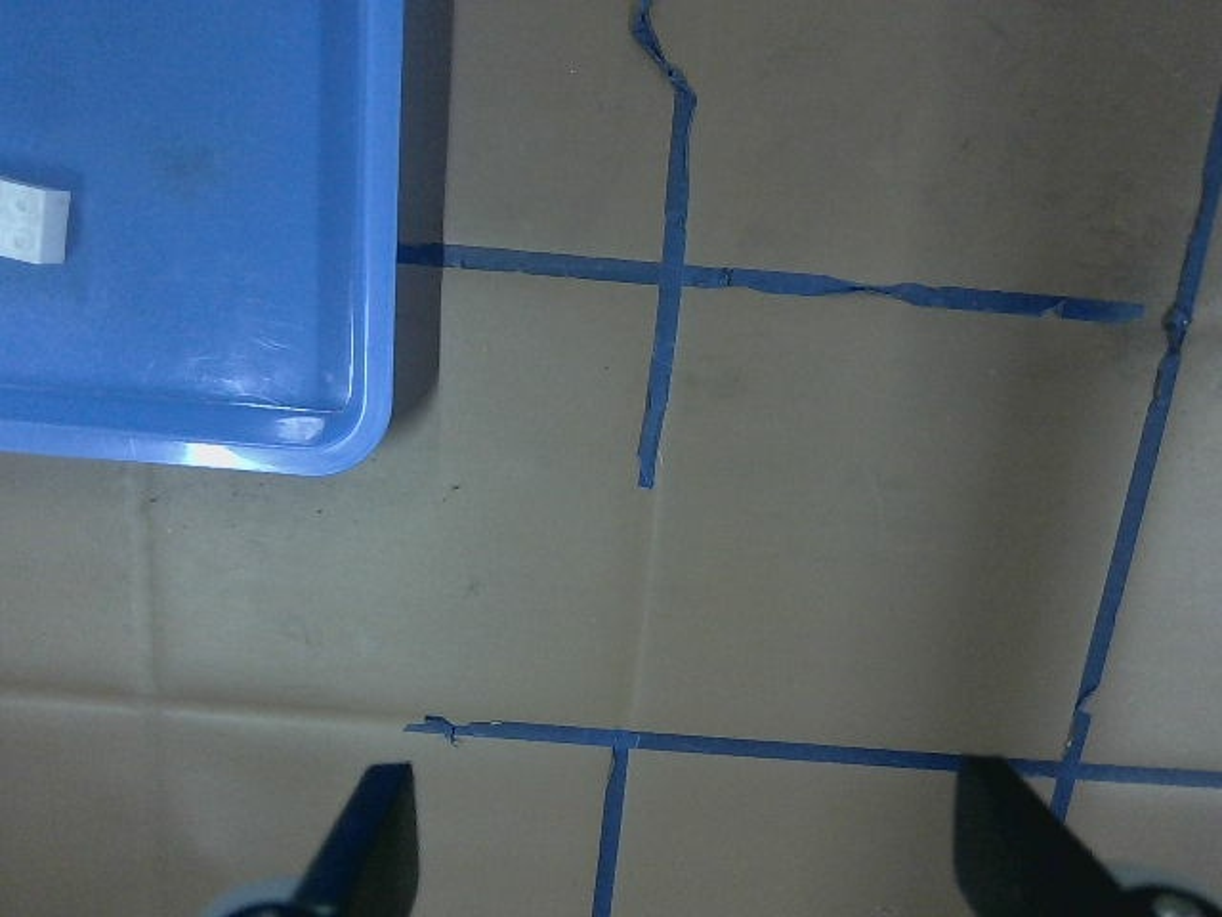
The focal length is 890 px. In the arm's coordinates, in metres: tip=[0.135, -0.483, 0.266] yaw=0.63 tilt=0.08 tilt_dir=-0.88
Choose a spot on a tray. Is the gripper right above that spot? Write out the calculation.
Tray: pixel (191, 430)
Where the gripper would land: (637, 471)
Offset right in the image ≈ -0.201 m
Offset up in the image ≈ 0.029 m
Image right, in the arm's axes = (cos(yaw), sin(yaw)) = (cos(0.63), sin(0.63)) = (0.808, 0.589)
Image up, in the arm's axes = (-sin(yaw), cos(yaw)) = (-0.589, 0.808)
Move = offset right · image right + offset up · image up = -0.201 · (0.808, 0.589) + 0.029 · (-0.589, 0.808) = (-0.179, -0.095) m
Goal = tip + move = (0.135, -0.483) + (-0.179, -0.095) = (-0.044, -0.578) m
Distance to move = √((-0.179)² + (-0.095)²) = 0.203 m
Lined up (within 0.02 m)? 0.203 ≥ 0.02, so no
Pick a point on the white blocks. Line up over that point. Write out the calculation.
White blocks: pixel (37, 218)
Where the gripper would land: (637, 471)
Offset right in the image ≈ -0.258 m
Offset up in the image ≈ 0.125 m
Image right, in the arm's axes = (cos(yaw), sin(yaw)) = (cos(0.63), sin(0.63)) = (0.808, 0.589)
Image up, in the arm's axes = (-sin(yaw), cos(yaw)) = (-0.589, 0.808)
Move = offset right · image right + offset up · image up = -0.258 · (0.808, 0.589) + 0.125 · (-0.589, 0.808) = (-0.282, -0.051) m
Goal = tip + move = (0.135, -0.483) + (-0.282, -0.051) = (-0.147, -0.534) m
Distance to move = √((-0.282)² + (-0.051)²) = 0.287 m
Lined up to begin with (within 0.02 m)? 0.287 ≥ 0.02, so no
